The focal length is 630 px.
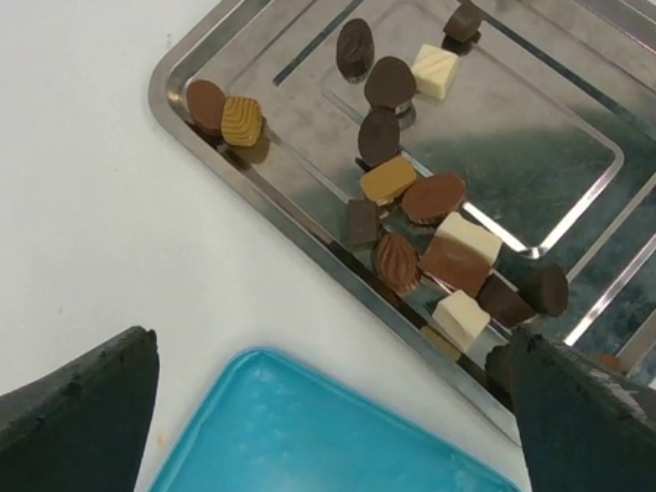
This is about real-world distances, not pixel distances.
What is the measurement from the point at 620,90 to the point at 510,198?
0.320 ft

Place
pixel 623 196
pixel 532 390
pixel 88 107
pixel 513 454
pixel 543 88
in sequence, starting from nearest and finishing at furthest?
pixel 532 390 < pixel 513 454 < pixel 623 196 < pixel 543 88 < pixel 88 107

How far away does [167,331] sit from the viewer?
0.376 metres

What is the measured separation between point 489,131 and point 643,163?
91mm

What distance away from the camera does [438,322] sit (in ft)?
1.149

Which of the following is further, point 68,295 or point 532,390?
point 68,295

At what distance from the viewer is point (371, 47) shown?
1.334 ft

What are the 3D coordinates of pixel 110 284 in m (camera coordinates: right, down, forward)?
(-0.133, 0.024, 0.388)

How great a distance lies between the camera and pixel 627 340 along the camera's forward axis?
340mm

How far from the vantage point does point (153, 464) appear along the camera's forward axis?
1.161ft

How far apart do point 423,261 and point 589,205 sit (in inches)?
4.14

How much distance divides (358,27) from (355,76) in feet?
0.101

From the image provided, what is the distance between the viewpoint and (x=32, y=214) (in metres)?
0.408

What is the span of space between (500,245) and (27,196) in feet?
0.979

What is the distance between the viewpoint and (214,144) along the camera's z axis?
40.3 centimetres

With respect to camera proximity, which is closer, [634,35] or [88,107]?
[634,35]

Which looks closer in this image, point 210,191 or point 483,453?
point 483,453

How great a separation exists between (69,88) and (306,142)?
0.558ft

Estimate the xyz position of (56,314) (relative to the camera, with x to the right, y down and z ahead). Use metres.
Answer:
(-0.166, 0.042, 0.388)

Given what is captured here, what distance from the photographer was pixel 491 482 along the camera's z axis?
0.329 metres

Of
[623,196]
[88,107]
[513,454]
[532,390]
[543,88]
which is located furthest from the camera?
[88,107]

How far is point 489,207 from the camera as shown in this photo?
1.221ft

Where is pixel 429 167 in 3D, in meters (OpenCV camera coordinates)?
(0.062, -0.047, 0.383)
